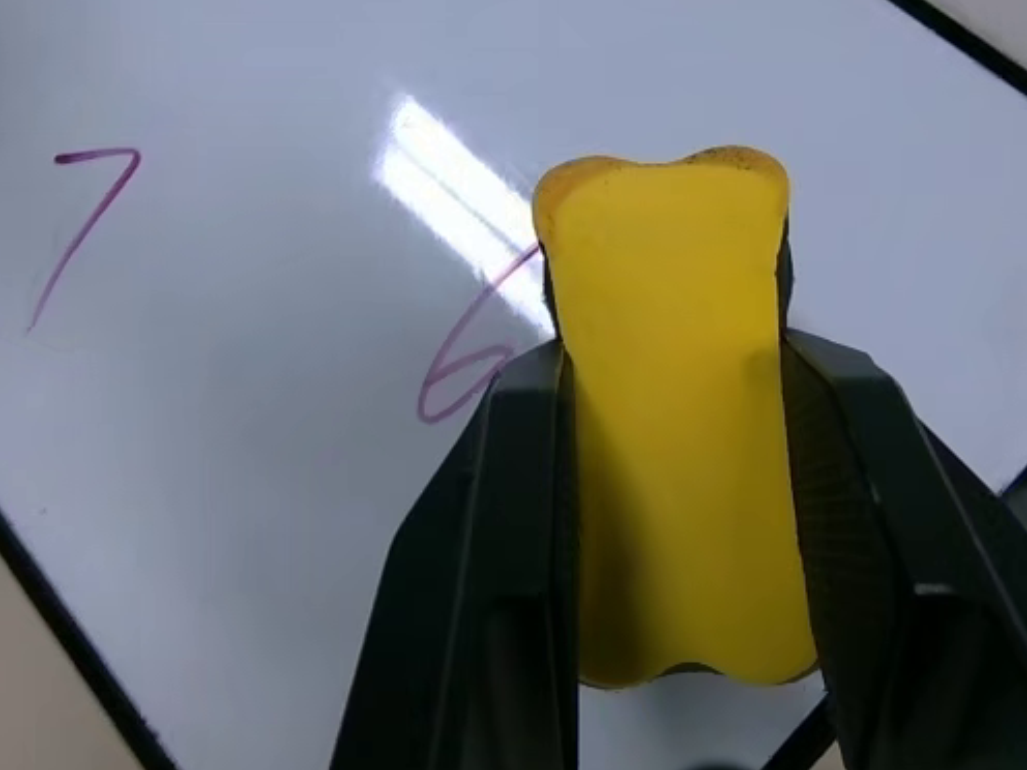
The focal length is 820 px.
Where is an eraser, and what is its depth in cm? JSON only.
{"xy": [678, 421], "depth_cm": 9.4}
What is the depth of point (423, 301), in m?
0.158
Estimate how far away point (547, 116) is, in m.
0.165
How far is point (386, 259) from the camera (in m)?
0.161
